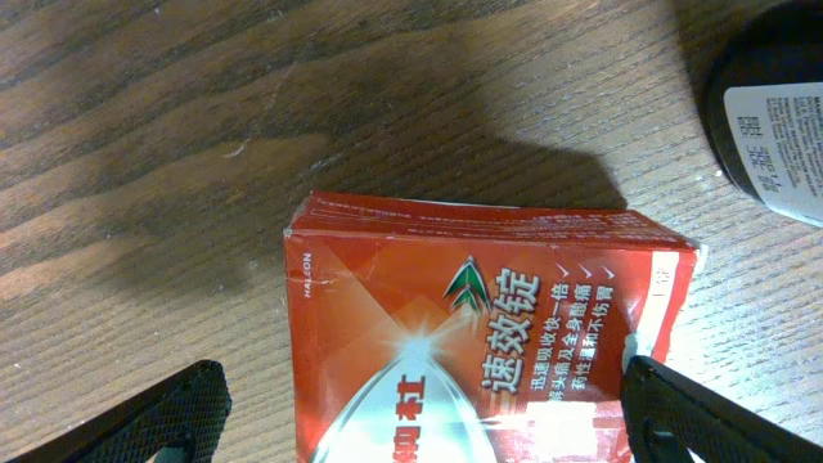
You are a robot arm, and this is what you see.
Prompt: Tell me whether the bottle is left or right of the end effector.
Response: right

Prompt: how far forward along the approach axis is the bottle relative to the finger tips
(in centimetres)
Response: 1.9

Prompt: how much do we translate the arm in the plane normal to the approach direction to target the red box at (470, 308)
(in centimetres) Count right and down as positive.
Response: 1.2, -2.1

